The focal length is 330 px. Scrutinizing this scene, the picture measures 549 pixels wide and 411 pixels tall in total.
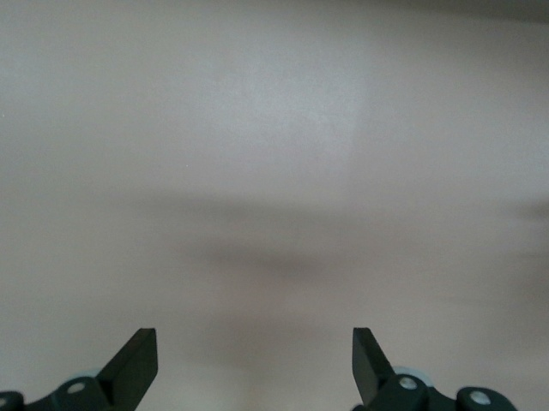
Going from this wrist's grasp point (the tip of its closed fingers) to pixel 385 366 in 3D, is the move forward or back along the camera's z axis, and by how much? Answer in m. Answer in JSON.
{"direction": "back", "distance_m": 0.048}

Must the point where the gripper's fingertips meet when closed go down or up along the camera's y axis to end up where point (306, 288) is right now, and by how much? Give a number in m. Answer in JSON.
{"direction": "down", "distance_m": 0.080}

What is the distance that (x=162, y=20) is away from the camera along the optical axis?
503 millimetres

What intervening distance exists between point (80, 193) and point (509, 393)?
0.869m

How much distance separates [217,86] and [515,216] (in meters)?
0.547

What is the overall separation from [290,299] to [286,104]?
33.5 centimetres

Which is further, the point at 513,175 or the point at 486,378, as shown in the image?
the point at 486,378

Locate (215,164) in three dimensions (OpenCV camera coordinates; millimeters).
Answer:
(-101, -73, 547)

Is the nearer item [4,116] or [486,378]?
[4,116]

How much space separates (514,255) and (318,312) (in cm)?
36.0

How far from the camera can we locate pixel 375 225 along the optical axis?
56.9 cm

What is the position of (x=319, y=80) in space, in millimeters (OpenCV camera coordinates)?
(67, -204, 522)

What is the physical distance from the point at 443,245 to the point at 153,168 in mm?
512

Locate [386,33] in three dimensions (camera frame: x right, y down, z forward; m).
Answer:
(0.169, -0.271, 0.509)

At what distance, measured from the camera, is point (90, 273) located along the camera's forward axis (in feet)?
1.907

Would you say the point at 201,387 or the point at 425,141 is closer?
the point at 425,141

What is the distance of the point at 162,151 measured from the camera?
542 millimetres

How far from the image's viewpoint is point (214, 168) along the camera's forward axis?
0.548 m

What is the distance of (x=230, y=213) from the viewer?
0.563 metres

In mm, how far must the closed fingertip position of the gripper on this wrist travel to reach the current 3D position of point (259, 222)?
404

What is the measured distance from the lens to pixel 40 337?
1.981 feet

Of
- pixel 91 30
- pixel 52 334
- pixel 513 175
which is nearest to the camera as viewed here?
pixel 91 30

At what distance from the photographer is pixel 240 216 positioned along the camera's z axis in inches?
22.20

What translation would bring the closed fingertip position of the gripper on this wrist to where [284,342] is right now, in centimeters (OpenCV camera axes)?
(2.4, 18.2, 44.5)

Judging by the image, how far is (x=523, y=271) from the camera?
23.17 inches

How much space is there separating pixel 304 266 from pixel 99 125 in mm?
414

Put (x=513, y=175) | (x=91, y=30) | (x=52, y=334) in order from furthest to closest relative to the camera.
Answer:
(x=52, y=334)
(x=513, y=175)
(x=91, y=30)
